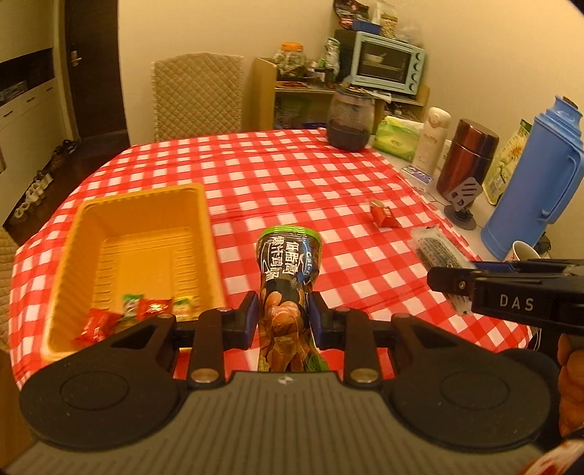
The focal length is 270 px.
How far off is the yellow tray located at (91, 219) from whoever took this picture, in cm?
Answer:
The yellow tray located at (91, 219) sits about 35.9 cm away.
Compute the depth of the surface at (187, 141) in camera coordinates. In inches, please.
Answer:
Roughly 27.0 in from the viewpoint.
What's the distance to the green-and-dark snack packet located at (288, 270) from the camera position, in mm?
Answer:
It's about 160 mm away.
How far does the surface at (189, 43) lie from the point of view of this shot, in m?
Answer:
Roughly 1.105 m from the viewpoint.
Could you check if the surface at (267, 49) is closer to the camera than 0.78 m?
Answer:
No
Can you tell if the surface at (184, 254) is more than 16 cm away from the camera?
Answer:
Yes
